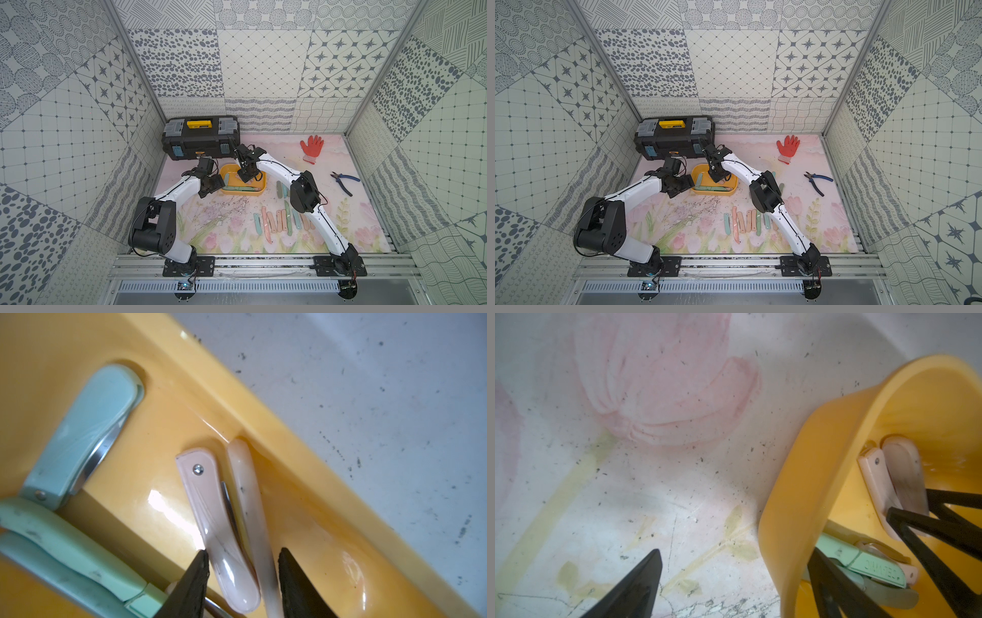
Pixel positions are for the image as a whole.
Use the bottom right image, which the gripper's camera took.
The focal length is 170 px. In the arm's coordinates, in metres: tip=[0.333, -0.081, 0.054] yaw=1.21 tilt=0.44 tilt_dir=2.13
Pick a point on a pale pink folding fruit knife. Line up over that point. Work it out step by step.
Pale pink folding fruit knife: pixel (877, 486)
Where the gripper would land: (722, 525)
Offset right in the image ≈ 0.133 m
Offset up in the image ≈ 0.022 m
Image right, in the arm's axes = (cos(yaw), sin(yaw)) = (cos(1.21), sin(1.21)) = (0.353, 0.936)
Image up, in the arm's axes = (-sin(yaw), cos(yaw)) = (-0.936, 0.353)
Move = offset right × image right + offset up × image up = 0.133 × (0.353, 0.936) + 0.022 × (-0.936, 0.353) = (0.026, 0.132) m
Target = tip + move = (0.333, -0.081) + (0.026, 0.132) = (0.359, 0.051) m
Distance to move = √(0.026² + 0.132²) = 0.135 m
Lined up before the move (within 0.02 m)? 0.135 ≥ 0.02, so no
